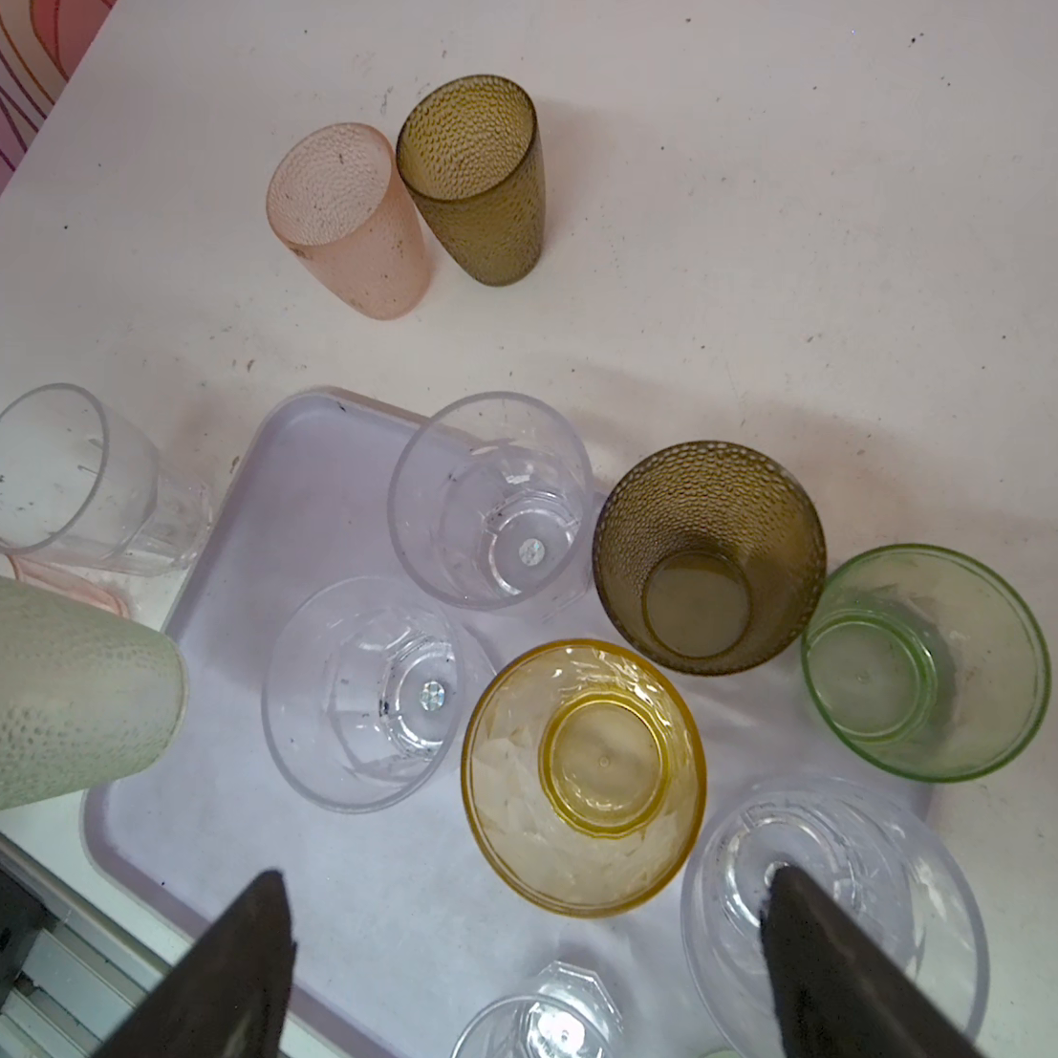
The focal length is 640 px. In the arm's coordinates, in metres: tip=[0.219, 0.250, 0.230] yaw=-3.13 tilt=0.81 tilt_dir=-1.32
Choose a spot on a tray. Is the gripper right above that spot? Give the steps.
Tray: pixel (333, 908)
Spot straight below the gripper: (624, 807)
Offset right in the picture ≈ -0.144 m
Offset up in the picture ≈ -0.045 m
Picture right, in the arm's axes = (cos(yaw), sin(yaw)) = (cos(-3.13), sin(-3.13)) = (-1.000, -0.012)
Picture up, in the arm's axes = (-sin(yaw), cos(yaw)) = (0.012, -1.000)
Move = offset right × picture right + offset up × picture up = -0.144 × (-1.000, -0.012) + (-0.045) × (0.012, -1.000) = (0.143, 0.047) m
New position = tip + move = (0.219, 0.250) + (0.143, 0.047) = (0.362, 0.297) m
Length of the move = √(0.143² + 0.047²) = 0.151 m
Lined up (within 0.02 m)? 0.151 ≥ 0.02, so no
